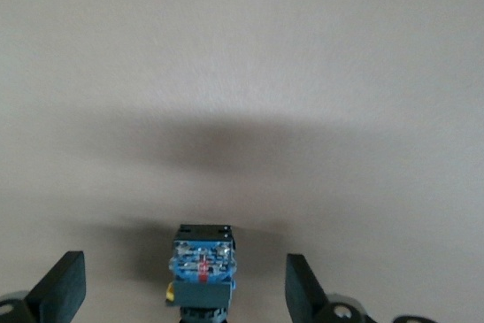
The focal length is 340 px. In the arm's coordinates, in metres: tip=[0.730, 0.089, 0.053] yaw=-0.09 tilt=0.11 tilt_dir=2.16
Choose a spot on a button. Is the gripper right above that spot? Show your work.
Button: pixel (202, 265)
Going straight down, the gripper lands at: (192, 249)
Offset right in the image ≈ 0.006 m
Offset up in the image ≈ -0.008 m
Image right, in the arm's axes = (cos(yaw), sin(yaw)) = (cos(-0.09), sin(-0.09)) = (0.996, -0.090)
Image up, in the arm's axes = (-sin(yaw), cos(yaw)) = (0.090, 0.996)
Move = offset right × image right + offset up × image up = 0.006 × (0.996, -0.090) + (-0.008) × (0.090, 0.996) = (0.005, -0.009) m
Target = tip + move = (0.730, 0.089) + (0.005, -0.009) = (0.735, 0.080) m
Distance to move = √(0.005² + (-0.009)²) = 0.010 m
Lined up (within 0.02 m)? 0.010 < 0.02, so yes
